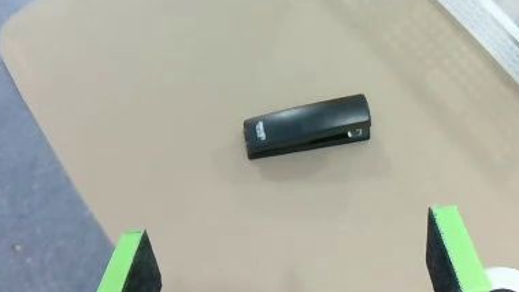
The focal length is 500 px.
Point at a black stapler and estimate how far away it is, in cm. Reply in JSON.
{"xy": [334, 122], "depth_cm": 43.2}
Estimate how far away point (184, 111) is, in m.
0.49
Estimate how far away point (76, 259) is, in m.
1.30
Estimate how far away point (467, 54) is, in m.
0.51
